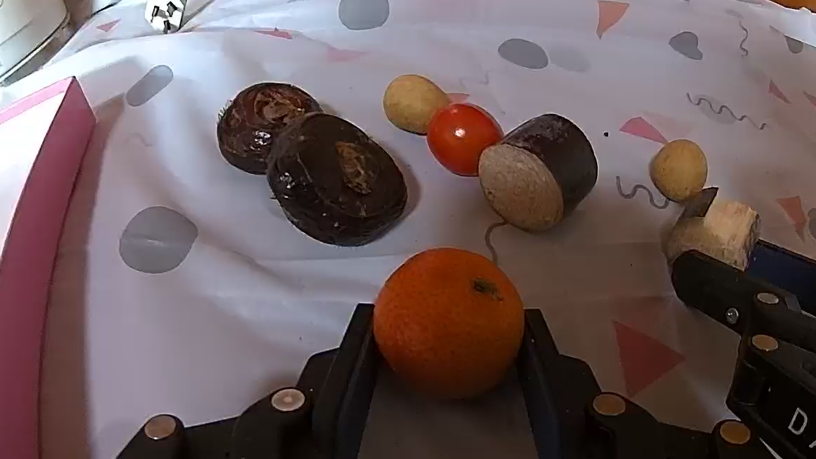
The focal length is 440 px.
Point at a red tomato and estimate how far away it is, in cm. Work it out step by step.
Position in the image: (463, 139)
Opposite edges: (442, 164), (480, 107)
Size in the image = sqrt((480 - 442)^2 + (164 - 107)^2) = 69 px
Actual size ≈ 2.6 cm
Depth = focal length * actual size / size in the image = 440 * 2.6 / 69 = 16.6 cm
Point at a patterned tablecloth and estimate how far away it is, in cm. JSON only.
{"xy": [591, 37], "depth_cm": 26.7}
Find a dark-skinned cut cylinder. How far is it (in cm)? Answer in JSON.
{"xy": [537, 171], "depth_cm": 13.4}
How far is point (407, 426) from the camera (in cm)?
10.1
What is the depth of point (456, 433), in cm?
10.1
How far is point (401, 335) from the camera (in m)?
0.096
